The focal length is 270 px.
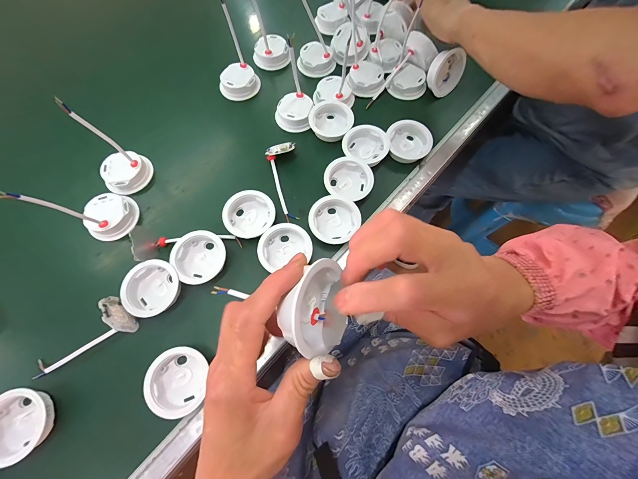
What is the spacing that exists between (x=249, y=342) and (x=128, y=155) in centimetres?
39.7

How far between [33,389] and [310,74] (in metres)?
0.611

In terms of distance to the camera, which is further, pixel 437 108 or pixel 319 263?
pixel 437 108

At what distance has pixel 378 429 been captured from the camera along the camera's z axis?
1.169 feet

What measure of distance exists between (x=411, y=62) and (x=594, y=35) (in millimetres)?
277

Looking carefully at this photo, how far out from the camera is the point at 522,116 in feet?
2.065

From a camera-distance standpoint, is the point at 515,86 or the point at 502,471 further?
the point at 515,86

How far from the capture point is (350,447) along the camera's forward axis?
0.345 m

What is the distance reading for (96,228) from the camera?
386 mm

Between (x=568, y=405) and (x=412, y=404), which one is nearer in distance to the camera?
(x=568, y=405)

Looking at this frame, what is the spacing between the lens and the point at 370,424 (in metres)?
0.357

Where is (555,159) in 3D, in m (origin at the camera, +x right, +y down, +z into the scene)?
(0.499, -0.170, 0.579)

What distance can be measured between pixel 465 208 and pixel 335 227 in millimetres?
789

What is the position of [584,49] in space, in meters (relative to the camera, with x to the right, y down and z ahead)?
(0.269, -0.192, 0.277)

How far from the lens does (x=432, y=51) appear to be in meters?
0.461

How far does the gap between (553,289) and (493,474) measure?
0.149m

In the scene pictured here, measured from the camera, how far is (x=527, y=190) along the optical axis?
0.643 m

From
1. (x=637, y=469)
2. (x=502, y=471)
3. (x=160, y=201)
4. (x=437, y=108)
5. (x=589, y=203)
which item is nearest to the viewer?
(x=637, y=469)

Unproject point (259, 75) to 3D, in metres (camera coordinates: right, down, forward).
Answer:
(-0.111, -0.309, 0.517)

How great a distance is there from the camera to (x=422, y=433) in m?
0.266

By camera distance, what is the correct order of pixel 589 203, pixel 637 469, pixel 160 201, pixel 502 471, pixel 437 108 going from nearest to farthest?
pixel 637 469
pixel 502 471
pixel 160 201
pixel 437 108
pixel 589 203

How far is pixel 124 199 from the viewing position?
0.405 meters

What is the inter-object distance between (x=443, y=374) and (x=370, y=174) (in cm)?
30.6
